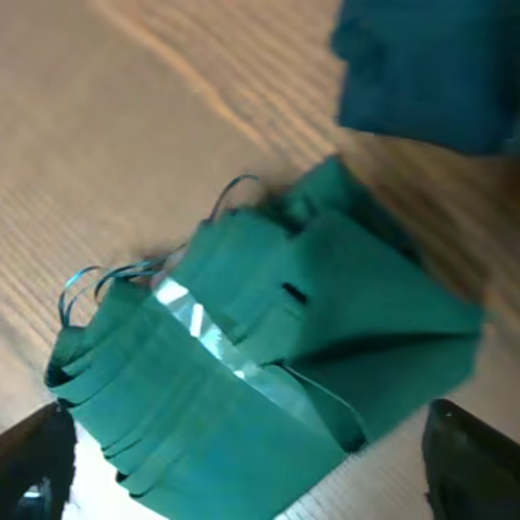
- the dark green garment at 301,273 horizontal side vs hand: right
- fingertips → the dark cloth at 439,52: 8 inches
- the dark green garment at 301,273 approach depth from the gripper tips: 4 inches
